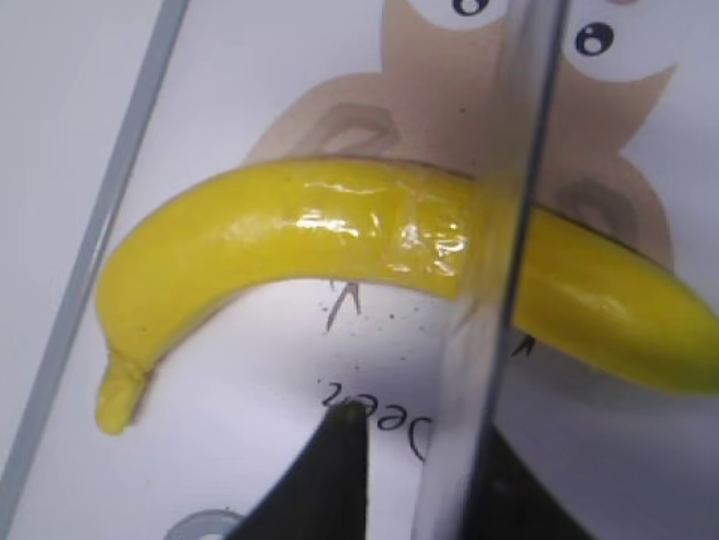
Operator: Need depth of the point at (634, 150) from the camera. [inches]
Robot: 8.6 inches
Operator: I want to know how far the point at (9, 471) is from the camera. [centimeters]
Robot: 24.1 centimeters
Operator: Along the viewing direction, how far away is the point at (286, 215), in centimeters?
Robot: 19.7 centimeters
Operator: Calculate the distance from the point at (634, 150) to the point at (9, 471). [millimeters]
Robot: 218 millimeters
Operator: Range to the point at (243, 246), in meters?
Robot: 0.202 meters
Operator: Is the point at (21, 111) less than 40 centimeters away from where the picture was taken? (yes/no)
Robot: yes
